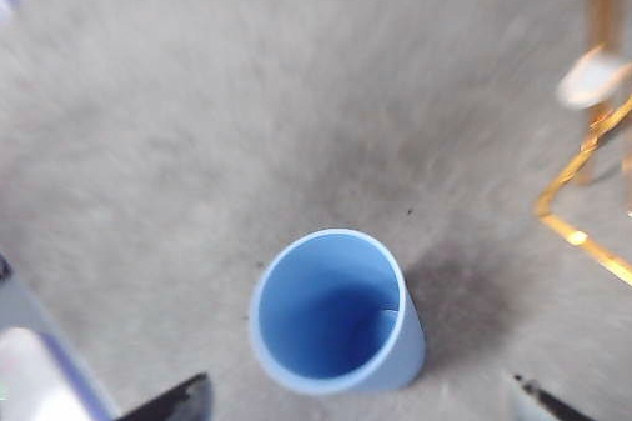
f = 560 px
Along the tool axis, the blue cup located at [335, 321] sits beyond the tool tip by 0.21 meters.
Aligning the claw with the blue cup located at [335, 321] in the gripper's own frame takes 0.02 meters to the left and 0.09 meters down.
